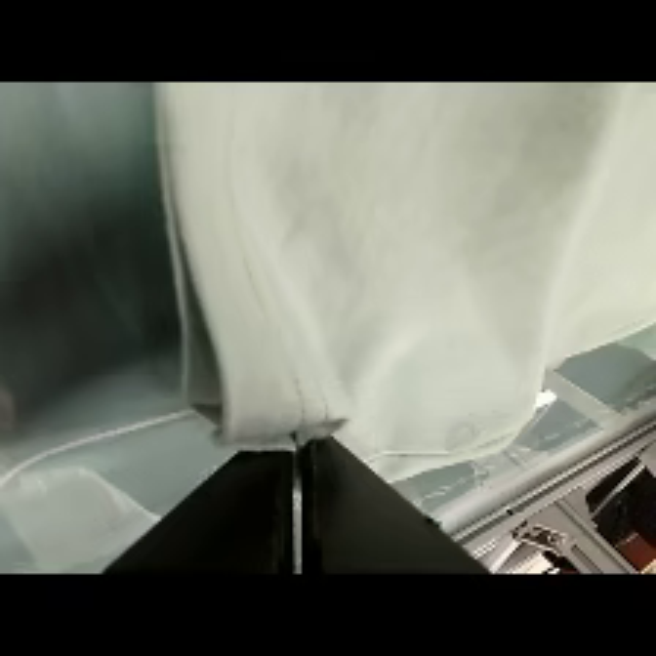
Q: Looking at this photo, is point (x=581, y=464) or point (x=168, y=297) farther from where the picture was taken?
A: point (x=581, y=464)
Q: how much behind point (x=33, y=224) is point (x=42, y=446)
Give it in mm.
A: 32 mm
Q: Which is closer: point (x=42, y=417), point (x=33, y=130)?
A: point (x=33, y=130)
Q: Could you work out the distance between point (x=42, y=446) and point (x=33, y=224)? Give it in mm.
A: 52 mm
